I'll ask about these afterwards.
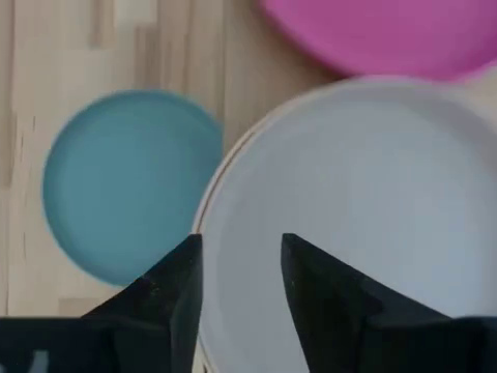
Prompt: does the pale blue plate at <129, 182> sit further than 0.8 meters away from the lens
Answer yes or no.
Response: no

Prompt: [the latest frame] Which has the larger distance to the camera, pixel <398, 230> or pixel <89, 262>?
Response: pixel <89, 262>

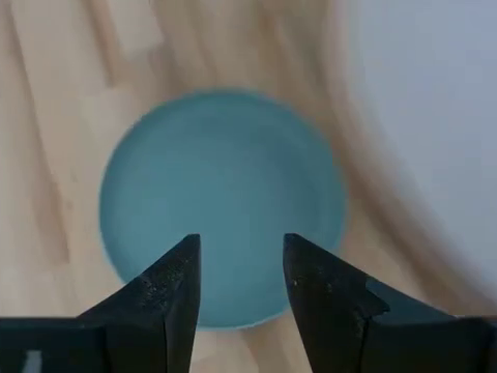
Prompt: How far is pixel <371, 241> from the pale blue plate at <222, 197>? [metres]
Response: approx. 0.125 meters

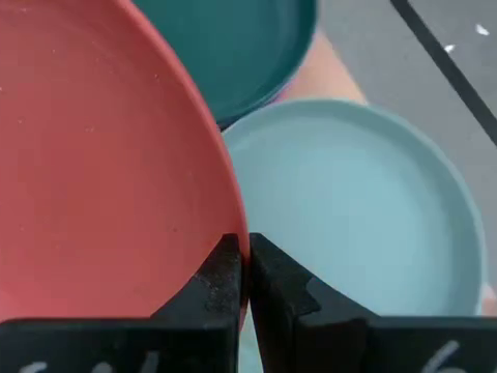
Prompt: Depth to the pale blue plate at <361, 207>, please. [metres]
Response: approx. 0.241 meters

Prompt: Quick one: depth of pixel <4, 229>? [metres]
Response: approx. 0.145 meters

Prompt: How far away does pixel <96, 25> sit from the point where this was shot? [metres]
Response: approx. 0.097 meters

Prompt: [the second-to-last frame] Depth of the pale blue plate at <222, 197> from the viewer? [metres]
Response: approx. 0.279 meters

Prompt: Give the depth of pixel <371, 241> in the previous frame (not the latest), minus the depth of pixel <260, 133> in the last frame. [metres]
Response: 0.042 meters

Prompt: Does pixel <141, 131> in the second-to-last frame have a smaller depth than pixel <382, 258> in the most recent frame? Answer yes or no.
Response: no

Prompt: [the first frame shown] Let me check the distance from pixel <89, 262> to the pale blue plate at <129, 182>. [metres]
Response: approx. 0.088 meters

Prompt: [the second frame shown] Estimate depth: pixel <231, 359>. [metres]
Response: approx. 0.252 meters

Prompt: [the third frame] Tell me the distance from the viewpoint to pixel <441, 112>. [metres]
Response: approx. 1.565 meters

